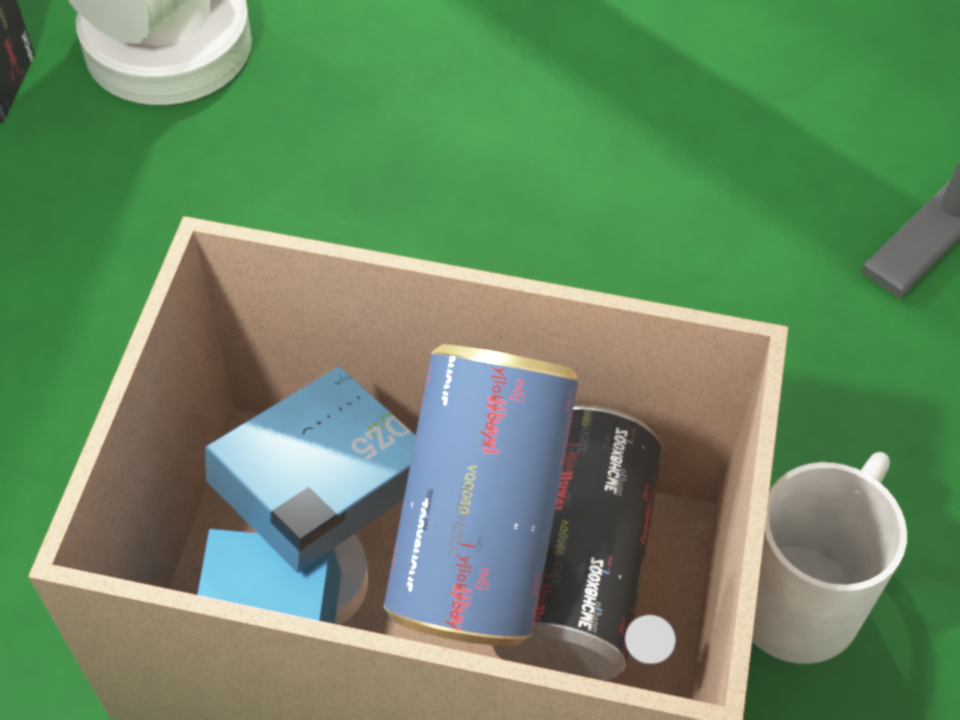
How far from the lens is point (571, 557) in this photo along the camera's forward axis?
0.65 m

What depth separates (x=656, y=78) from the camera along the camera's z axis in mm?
1001

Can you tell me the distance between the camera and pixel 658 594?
777 mm

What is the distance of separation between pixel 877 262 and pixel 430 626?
44.3 cm

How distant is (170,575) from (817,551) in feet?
1.17

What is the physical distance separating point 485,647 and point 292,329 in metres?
0.20

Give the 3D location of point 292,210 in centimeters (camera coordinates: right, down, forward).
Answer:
(-12.3, -9.8, 92.8)

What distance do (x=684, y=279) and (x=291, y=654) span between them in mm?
405

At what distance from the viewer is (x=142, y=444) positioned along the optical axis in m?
0.69

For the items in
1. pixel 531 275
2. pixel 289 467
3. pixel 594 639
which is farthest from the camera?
pixel 531 275

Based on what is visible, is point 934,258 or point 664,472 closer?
point 664,472

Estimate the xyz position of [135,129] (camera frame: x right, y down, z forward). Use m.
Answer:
(-0.234, -0.157, 0.965)

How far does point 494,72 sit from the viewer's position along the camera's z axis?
1.00m

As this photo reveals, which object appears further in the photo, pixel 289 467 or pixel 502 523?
pixel 289 467

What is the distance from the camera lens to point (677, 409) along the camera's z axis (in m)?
0.74

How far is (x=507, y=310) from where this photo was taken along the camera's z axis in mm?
699

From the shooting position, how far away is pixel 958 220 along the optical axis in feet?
3.01

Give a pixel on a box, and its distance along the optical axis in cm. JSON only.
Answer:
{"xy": [313, 467], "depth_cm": 69.2}

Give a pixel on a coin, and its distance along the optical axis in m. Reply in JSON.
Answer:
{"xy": [650, 639], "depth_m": 0.651}
